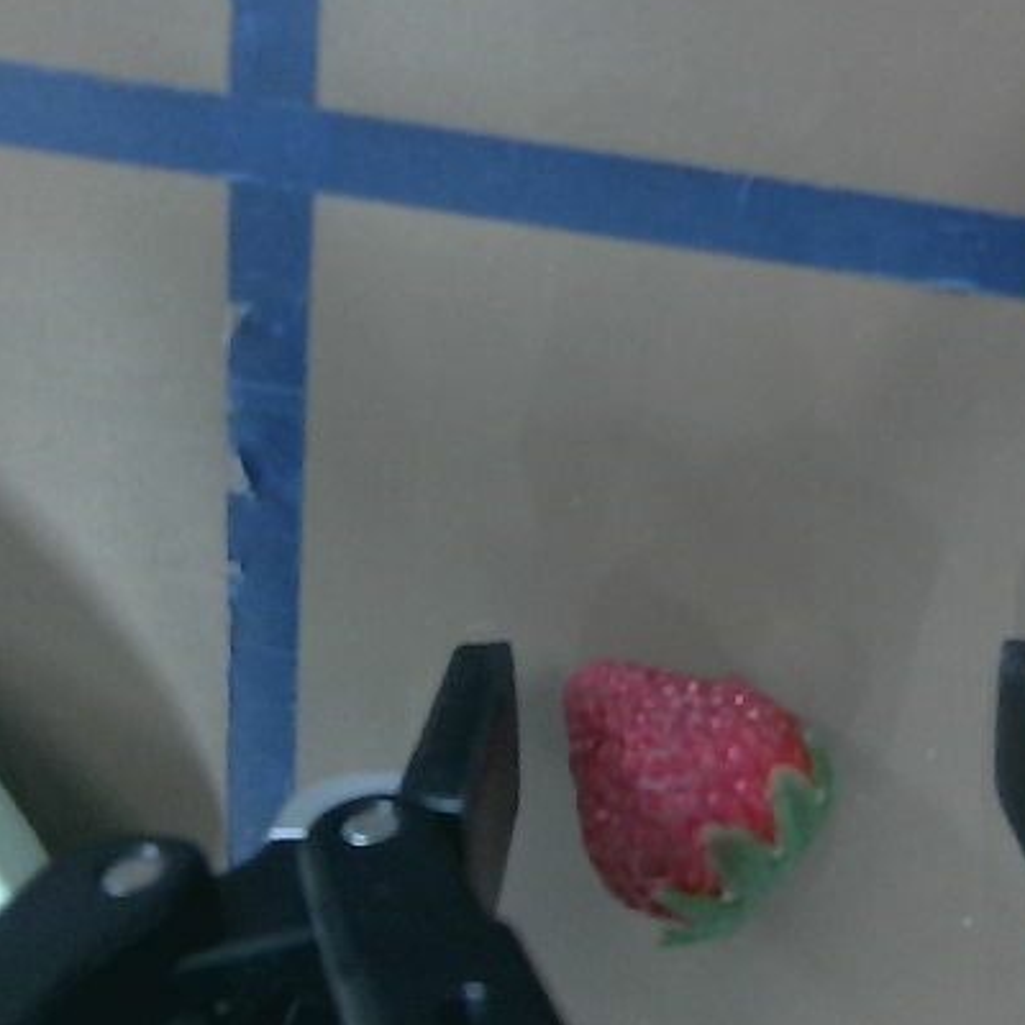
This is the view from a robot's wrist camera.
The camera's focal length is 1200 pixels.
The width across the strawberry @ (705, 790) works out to 3.6 cm.
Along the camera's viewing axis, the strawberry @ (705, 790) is 15.0 cm out.
